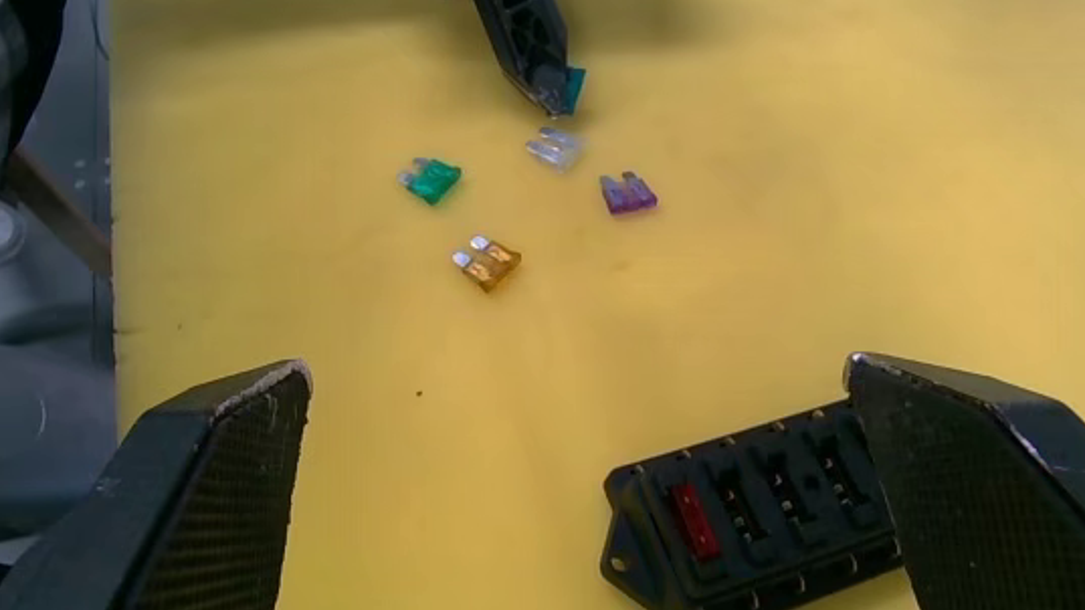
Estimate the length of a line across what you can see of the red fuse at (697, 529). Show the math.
Actual span ≈ 1.9 cm
Opposite edges: (679, 486), (710, 558)
Apparent span = √((710 - 679)² + (558 - 486)²) = 78 px
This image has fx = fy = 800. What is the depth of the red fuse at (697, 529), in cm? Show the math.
Depth = focal length × actual span / apparent span = 800 × 1.9 / 78 = 19.5 cm
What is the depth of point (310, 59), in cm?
32.5
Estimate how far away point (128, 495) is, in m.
0.065
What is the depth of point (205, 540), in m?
0.069
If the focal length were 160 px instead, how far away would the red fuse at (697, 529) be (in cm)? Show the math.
Depth = focal length × actual span / apparent span = 160 × 1.9 / 78 = 3.9 cm
